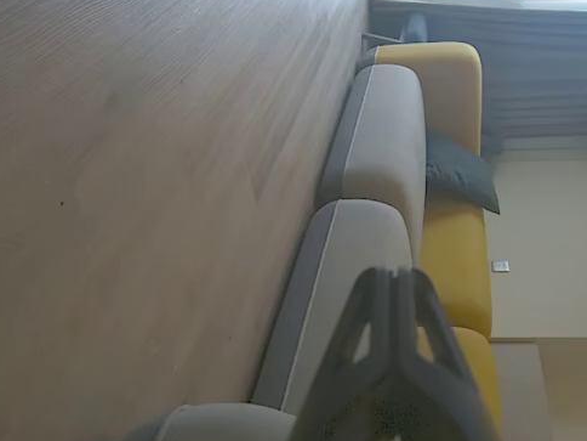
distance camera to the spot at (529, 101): 3.79 m
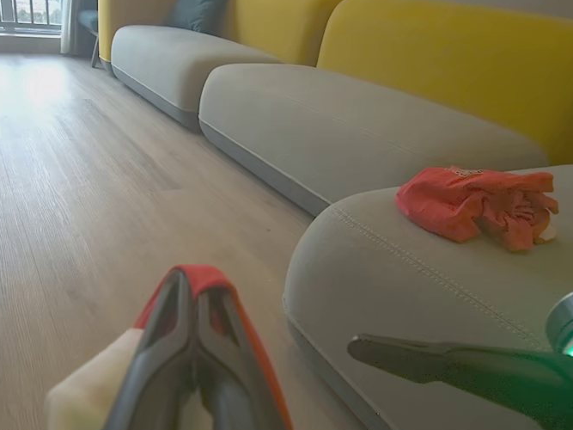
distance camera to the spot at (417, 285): 0.58 m
